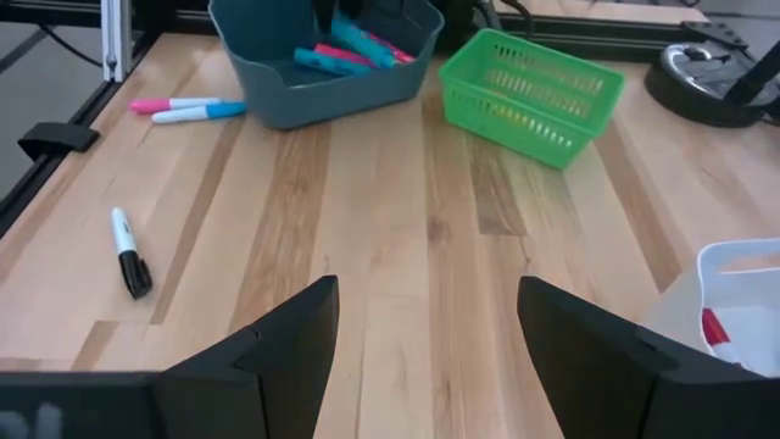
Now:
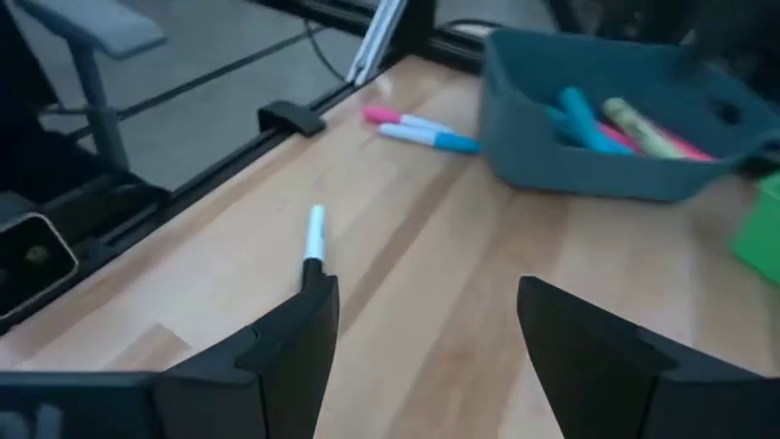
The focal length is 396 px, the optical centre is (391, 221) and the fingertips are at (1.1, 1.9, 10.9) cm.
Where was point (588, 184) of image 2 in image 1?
[335, 110]
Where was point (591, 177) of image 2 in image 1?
[334, 102]
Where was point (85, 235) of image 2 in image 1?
out of view
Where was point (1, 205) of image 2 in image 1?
out of view
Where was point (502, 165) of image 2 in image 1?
[265, 116]
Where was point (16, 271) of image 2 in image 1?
out of view
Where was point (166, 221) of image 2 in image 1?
out of view
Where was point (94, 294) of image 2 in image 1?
out of view
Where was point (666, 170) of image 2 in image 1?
[390, 76]
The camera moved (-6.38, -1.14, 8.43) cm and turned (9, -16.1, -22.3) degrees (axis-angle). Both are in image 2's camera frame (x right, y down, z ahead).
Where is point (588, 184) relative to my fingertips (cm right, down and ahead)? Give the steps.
In image 1: (335, 110)
Lens distortion: small
With the camera's turn undone = (335, 110) rotated by (-9, 16.1, 22.3) degrees = (478, 181)
Parallax in x = 478 − 588 = -110 px
Pixels from centre = 478 − 391 = 87 px
Depth = (focal length × move right − pixels from centre × move ahead) / parallax = (396 × (-6.38) − 87 × 8.43) / (-110) = (-2526.48 − 733.41) / (-110) = -3259.89 / (-110) = 29.6 cm
Right of the camera = (x − centre x) × depth / focal length = (588 − 391) × 29.6 / 396 = 14.7 cm
Down from the camera = (y − centre y) × depth / focal length = (184 − 221) × 29.6 / 396 = -2.8 cm
From the fingertips = (right, down, depth) − fingertips = (14.7, -2.8, 29.6) − (1.1, 1.9, 10.9) = (13.6, -4.7, 18.7) cm
Would the fingertips close on that exact spot? no
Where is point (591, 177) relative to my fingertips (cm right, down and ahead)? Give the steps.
In image 1: (334, 102)
Lens distortion: small
With the camera's turn undone = (334, 102) rotated by (-9, 16.1, 22.3) degrees = (480, 174)
Parallax in x = 480 − 591 = -111 px
Pixels from centre = 480 − 391 = 89 px
Depth = (focal length × move right − pixels from centre × move ahead) / parallax = (396 × (-6.38) − 89 × 8.43) / (-111) = (-2526.48 − 750.27) / (-111) = -3276.75 / (-111) = 29.5 cm
Right of the camera ≈ 15.1 cm
Down from the camera ≈ -3.3 cm
From the fingertips = (right, down, depth) − fingertips = (15.1, -3.3, 29.5) − (1.1, 1.9, 10.9) = (14.0, -5.2, 18.6) cm
Would the fingertips close on that exact spot? no
